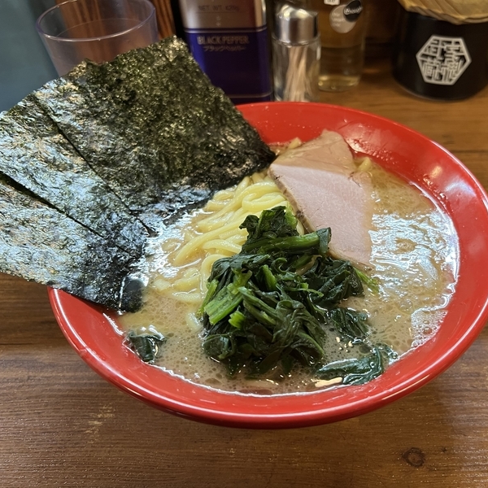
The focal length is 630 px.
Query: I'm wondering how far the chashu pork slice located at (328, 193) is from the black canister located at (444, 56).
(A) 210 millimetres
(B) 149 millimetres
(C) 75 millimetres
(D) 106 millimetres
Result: (B)
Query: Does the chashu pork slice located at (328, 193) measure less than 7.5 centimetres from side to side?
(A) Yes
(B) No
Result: (A)
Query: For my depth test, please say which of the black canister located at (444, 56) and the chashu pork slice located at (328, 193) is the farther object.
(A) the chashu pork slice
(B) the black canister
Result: (B)
